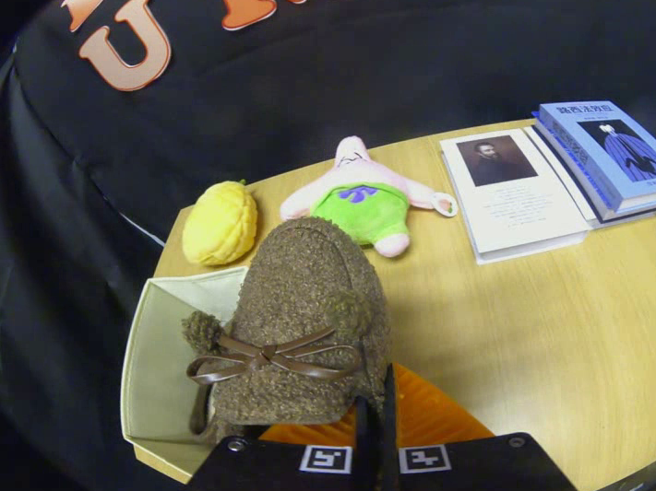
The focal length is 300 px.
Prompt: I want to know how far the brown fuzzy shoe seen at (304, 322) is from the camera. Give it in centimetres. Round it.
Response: Its depth is about 13 centimetres.

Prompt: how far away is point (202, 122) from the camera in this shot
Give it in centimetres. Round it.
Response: It's about 68 centimetres away.

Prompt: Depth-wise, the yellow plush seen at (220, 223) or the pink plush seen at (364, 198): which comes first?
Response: The pink plush, by the look of it.

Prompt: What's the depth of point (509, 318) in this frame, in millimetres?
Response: Somewhere near 321 millimetres.

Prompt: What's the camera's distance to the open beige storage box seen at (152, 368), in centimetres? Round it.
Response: About 32 centimetres.

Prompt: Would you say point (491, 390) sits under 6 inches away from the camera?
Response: No.

